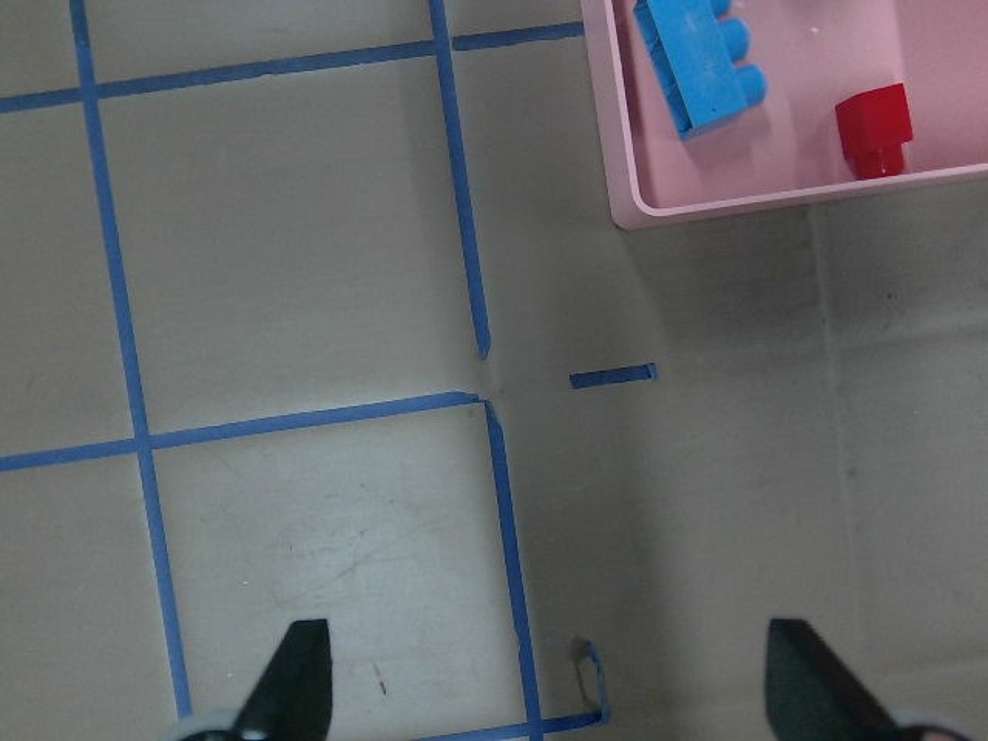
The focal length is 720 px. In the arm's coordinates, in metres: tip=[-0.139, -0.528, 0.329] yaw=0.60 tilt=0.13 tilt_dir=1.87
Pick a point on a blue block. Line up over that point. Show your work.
Blue block: pixel (704, 64)
Where the gripper would land: (503, 460)
Gap right in the picture ~ 0.133 m
Gap up in the picture ~ 0.255 m
Picture right, in the arm's axes = (cos(yaw), sin(yaw)) = (cos(0.60), sin(0.60)) = (0.825, 0.565)
Picture up, in the arm's axes = (-sin(yaw), cos(yaw)) = (-0.565, 0.825)
Move = gap right * picture right + gap up * picture up = 0.133 * (0.825, 0.565) + 0.255 * (-0.565, 0.825) = (-0.034, 0.286) m
Target = tip + move = (-0.139, -0.528) + (-0.034, 0.286) = (-0.173, -0.242) m
Distance to move = sqrt((-0.034)**2 + 0.286**2) = 0.288 m
Lined up to begin with (within 0.02 m)? 0.288 >= 0.02, so no
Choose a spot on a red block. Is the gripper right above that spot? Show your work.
Red block: pixel (877, 128)
Where the gripper would land: (503, 460)
Gap right in the picture ~ 0.246 m
Gap up in the picture ~ 0.213 m
Picture right, in the arm's axes = (cos(yaw), sin(yaw)) = (cos(0.60), sin(0.60)) = (0.825, 0.565)
Picture up, in the arm's axes = (-sin(yaw), cos(yaw)) = (-0.565, 0.825)
Move = gap right * picture right + gap up * picture up = 0.246 * (0.825, 0.565) + 0.213 * (-0.565, 0.825) = (0.083, 0.315) m
Target = tip + move = (-0.139, -0.528) + (0.083, 0.315) = (-0.056, -0.213) m
Distance to move = sqrt(0.083**2 + 0.315**2) = 0.326 m
Lined up (within 0.02 m)? 0.326 >= 0.02, so no
